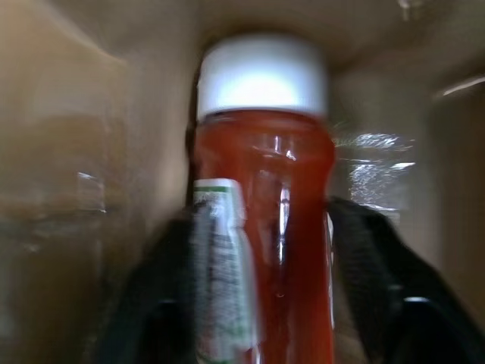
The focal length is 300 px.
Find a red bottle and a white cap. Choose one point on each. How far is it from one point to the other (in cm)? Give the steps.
Red bottle: pixel (261, 228), depth ≈ 9.5 cm
White cap: pixel (261, 73), depth ≈ 9.6 cm
Difference in the image plane ≈ 5.0 cm
Depth difference = 9.6 − 9.5 = 0.1 cm
Distance = √(difference in the image plane² + depth difference²) = √(5.0² + 0.1²) = 5.0 cm
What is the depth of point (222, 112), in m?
0.099
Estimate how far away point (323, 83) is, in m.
0.102
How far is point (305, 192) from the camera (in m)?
0.097
